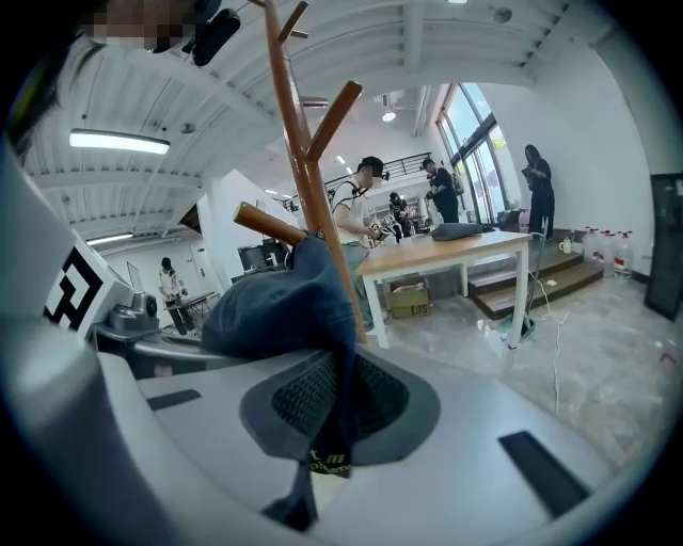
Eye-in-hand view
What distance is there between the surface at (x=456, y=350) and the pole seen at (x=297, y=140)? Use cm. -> I get 141.8 centimetres.
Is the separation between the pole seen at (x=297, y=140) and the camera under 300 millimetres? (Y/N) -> Y
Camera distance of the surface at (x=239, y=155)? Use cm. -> It's roughly 195.4 centimetres from the lens.
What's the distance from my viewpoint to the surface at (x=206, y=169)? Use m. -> 2.149 metres, roughly.
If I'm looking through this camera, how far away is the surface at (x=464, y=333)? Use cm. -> Close to 109.8 centimetres.
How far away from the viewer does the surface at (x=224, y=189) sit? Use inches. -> It's roughly 99.5 inches from the lens.
